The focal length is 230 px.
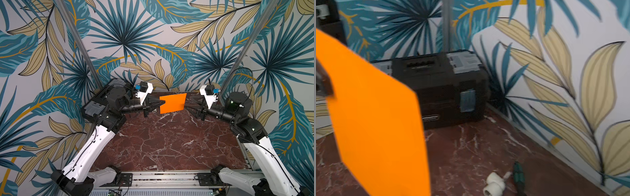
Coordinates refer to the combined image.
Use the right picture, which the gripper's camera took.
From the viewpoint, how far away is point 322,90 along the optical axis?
14.0 cm

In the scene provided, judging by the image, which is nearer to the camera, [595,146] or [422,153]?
[422,153]

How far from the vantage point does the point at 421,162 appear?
0.326ft

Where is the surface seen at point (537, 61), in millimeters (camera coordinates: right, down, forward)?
(182, -100, 699)

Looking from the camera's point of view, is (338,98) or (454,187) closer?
(338,98)

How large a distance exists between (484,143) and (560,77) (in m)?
0.287

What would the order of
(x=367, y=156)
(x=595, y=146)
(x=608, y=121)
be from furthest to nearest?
(x=595, y=146) → (x=608, y=121) → (x=367, y=156)

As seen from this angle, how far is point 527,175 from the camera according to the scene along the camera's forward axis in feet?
2.179

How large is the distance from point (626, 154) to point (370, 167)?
0.644 metres

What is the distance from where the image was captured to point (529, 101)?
2.532ft

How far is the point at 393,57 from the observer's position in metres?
0.834

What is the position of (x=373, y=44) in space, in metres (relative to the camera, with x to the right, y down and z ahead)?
(-0.355, -0.177, 0.758)

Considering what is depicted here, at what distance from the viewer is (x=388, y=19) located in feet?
2.467

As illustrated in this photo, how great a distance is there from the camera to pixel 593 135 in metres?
0.658

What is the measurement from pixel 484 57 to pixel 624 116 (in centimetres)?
44.5

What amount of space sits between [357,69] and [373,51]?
29.00 inches

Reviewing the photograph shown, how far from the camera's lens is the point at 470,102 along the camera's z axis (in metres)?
0.733
